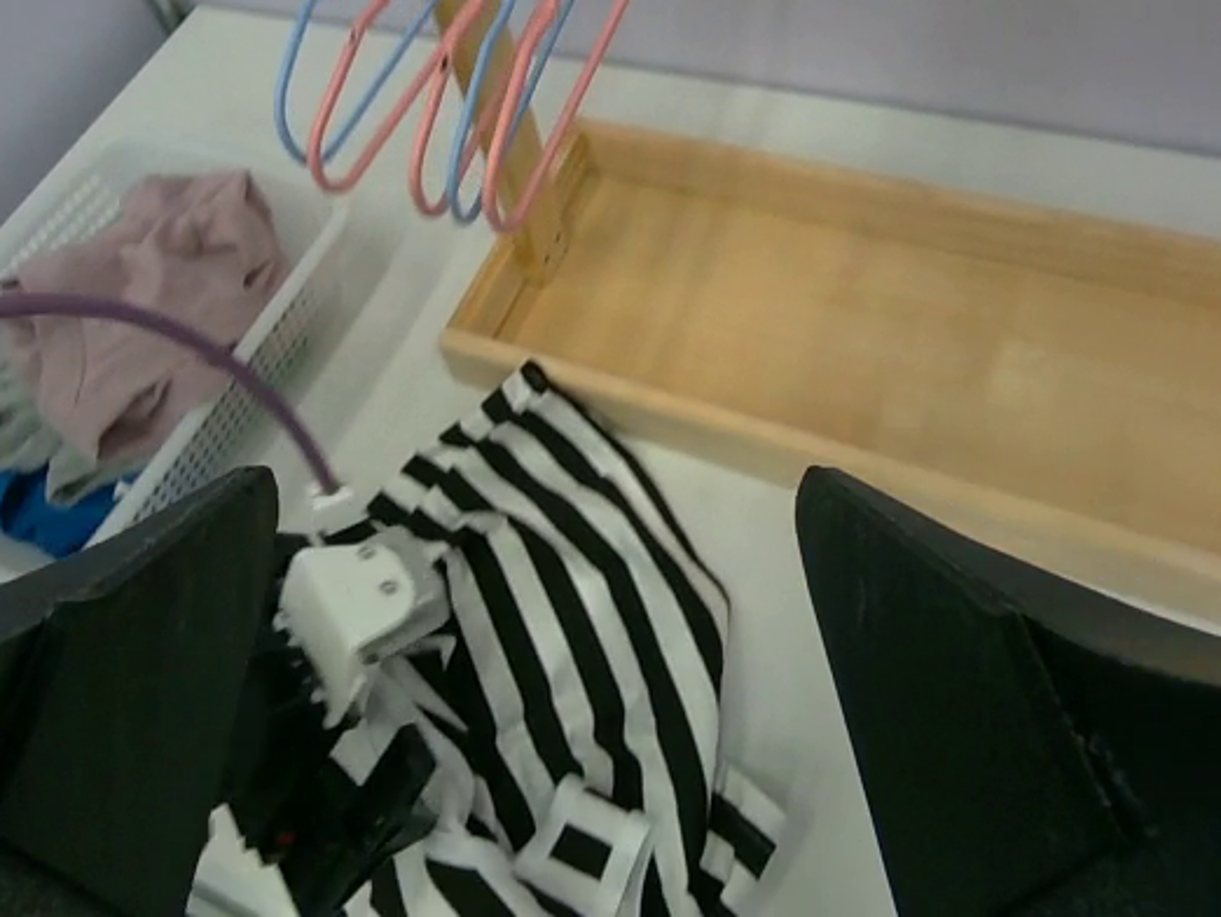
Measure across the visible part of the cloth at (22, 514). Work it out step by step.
Real size ≈ 4.2 cm
Edges: (18, 538), (30, 474)
Size in pixels = √((30 − 18)² + (538 − 474)²) = 65 px
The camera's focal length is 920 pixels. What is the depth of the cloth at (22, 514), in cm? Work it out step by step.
Distance from the camera = focal length × real size / size in pixels = 920 × 4.2 / 65 = 59.4 cm
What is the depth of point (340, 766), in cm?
38.6
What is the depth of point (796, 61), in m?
0.770
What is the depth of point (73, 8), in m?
0.928
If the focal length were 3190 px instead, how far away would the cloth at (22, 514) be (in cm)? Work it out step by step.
Distance from the camera = focal length × real size / size in pixels = 3190 × 4.2 / 65 = 206.1 cm
